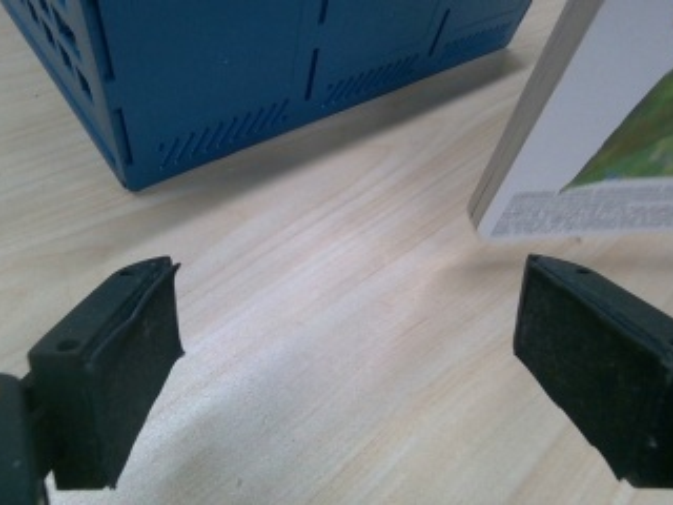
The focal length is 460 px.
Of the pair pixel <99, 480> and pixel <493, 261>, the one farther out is pixel <493, 261>.
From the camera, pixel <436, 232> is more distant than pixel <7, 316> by 59 mm.
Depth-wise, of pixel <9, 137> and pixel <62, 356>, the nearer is pixel <62, 356>.
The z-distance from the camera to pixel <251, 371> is 148 mm.
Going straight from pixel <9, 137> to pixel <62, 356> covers 167 mm.
